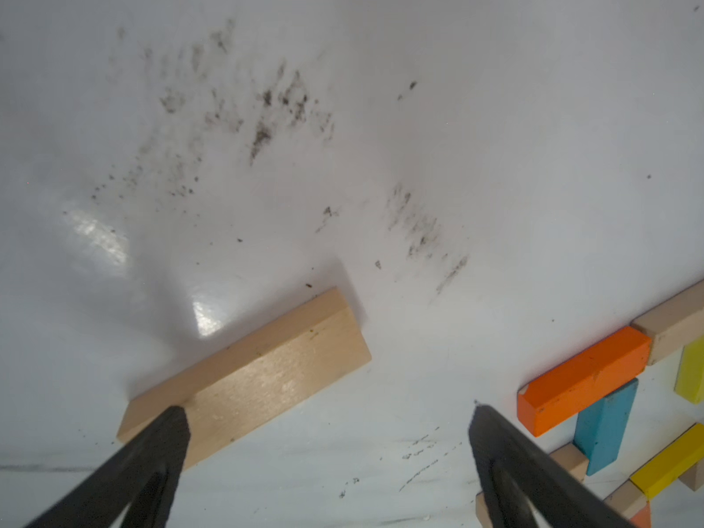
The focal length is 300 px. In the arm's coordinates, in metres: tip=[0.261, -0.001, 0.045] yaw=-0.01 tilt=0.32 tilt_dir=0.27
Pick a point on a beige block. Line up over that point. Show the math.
Beige block: pixel (286, 361)
Going straight down, the gripper lands at: (314, 375)
Gap right in the picture ≈ -0.010 m
Gap up in the picture ≈ 0.009 m
Picture right, in the arm's axes = (cos(yaw), sin(yaw)) = (cos(-0.01), sin(-0.01)) = (1.000, -0.010)
Picture up, in the arm's axes = (-sin(yaw), cos(yaw)) = (0.010, 1.000)
Move = gap right × picture right + gap up × picture up = -0.010 × (1.000, -0.010) + 0.009 × (0.010, 1.000) = (-0.010, 0.009) m
New position = tip + move = (0.261, -0.001) + (-0.010, 0.009) = (0.251, 0.008) m
Distance to move = √((-0.010)² + 0.009²) = 0.013 m
Lined up before moving (within 0.02 m)? 0.013 < 0.02, so yes
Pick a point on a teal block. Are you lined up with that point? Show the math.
Teal block: pixel (600, 424)
Going straight down, the gripper lands at: (314, 375)
Gap right in the picture ≈ 0.201 m
Gap up in the picture ≈ -0.096 m
Picture right, in the arm's axes = (cos(yaw), sin(yaw)) = (cos(-0.01), sin(-0.01)) = (1.000, -0.010)
Picture up, in the arm's axes = (-sin(yaw), cos(yaw)) = (0.010, 1.000)
Move = gap right × picture right + gap up × picture up = 0.201 × (1.000, -0.010) + (-0.096) × (0.010, 1.000) = (0.200, -0.098) m
New position = tip + move = (0.261, -0.001) + (0.200, -0.098) = (0.461, -0.099) m
Distance to move = √(0.200² + (-0.098)²) = 0.223 m
Lined up (within 0.02 m)? 0.223 ≥ 0.02, so no
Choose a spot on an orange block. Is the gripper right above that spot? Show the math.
Orange block: pixel (589, 376)
Going straight down, the gripper lands at: (314, 375)
Gap right in the picture ≈ 0.167 m
Gap up in the picture ≈ -0.047 m
Picture right, in the arm's axes = (cos(yaw), sin(yaw)) = (cos(-0.01), sin(-0.01)) = (1.000, -0.010)
Picture up, in the arm's axes = (-sin(yaw), cos(yaw)) = (0.010, 1.000)
Move = gap right × picture right + gap up × picture up = 0.167 × (1.000, -0.010) + (-0.047) × (0.010, 1.000) = (0.167, -0.049) m
New position = tip + move = (0.261, -0.001) + (0.167, -0.049) = (0.428, -0.050) m
Distance to move = √(0.167² + (-0.049)²) = 0.174 m
Lined up (within 0.02 m)? 0.174 ≥ 0.02, so no
